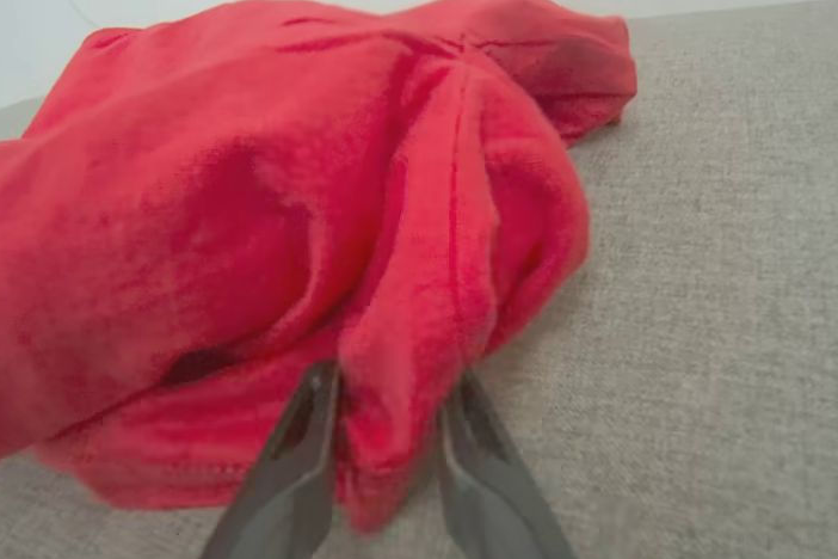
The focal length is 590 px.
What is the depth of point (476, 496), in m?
0.075
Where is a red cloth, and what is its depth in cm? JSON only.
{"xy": [278, 197], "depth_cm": 8.8}
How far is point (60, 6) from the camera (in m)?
0.594
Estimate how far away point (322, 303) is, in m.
0.100
